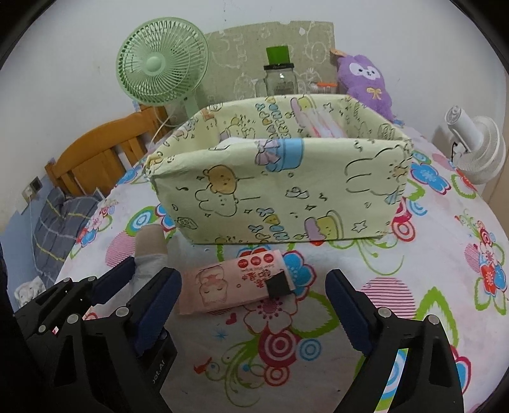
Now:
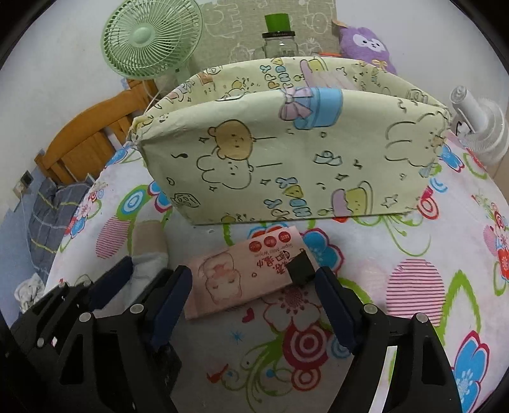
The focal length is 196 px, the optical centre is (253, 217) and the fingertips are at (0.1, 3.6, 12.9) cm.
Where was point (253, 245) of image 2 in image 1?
[241, 262]
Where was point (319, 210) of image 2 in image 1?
[295, 235]
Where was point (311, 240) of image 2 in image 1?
[289, 260]
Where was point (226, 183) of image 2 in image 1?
[218, 211]
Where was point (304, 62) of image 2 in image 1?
[294, 100]
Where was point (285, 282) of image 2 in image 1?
[263, 294]
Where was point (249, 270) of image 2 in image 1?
[235, 281]
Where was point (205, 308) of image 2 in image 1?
[196, 308]
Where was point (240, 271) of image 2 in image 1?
[227, 281]
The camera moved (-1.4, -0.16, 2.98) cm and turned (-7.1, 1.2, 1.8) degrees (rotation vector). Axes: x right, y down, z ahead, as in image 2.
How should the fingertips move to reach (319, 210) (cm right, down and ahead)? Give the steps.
Same point in image 1: (295, 235)
Lens distortion: small
With the camera's turn undone = (295, 235) rotated by (7.1, -1.2, -1.8) degrees = (291, 209)
Disparity in x = 291 - 319 = -28 px
Pixels from centre = 291 - 253 = 38 px
Depth = (focal length * move right - pixels from centre * move ahead) / disparity = (196 * (-1.4) - 38 * 2.98) / (-28) = (-274.4 - 113.24) / (-28) = -387.64 / (-28) = 13.8 cm
Right of the camera ~ 4.8 cm
Down from the camera ~ -0.5 cm
Offset = (right, down, depth) - fingertips = (4.8, -0.5, 13.8) - (0.1, 3.6, 12.9) = (4.7, -4.1, 0.9) cm
Would closing now pinch that exact spot? no
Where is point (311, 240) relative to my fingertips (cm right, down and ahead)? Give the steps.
Same point in image 1: (289, 260)
Lens distortion: small
With the camera's turn undone = (289, 260) rotated by (7.1, -1.2, -1.8) degrees = (285, 234)
Disparity in x = 285 - 311 = -26 px
Pixels from centre = 285 - 253 = 32 px
Depth = (focal length * move right - pixels from centre * move ahead) / disparity = (196 * (-1.4) - 32 * 2.98) / (-26) = (-274.4 - 95.36) / (-26) = -369.76 / (-26) = 14.2 cm
Right of the camera ~ 4.4 cm
Down from the camera ~ 1.7 cm
Offset = (right, down, depth) - fingertips = (4.4, 1.7, 14.2) - (0.1, 3.6, 12.9) = (4.3, -1.9, 1.3) cm
Would closing now pinch that exact spot? no
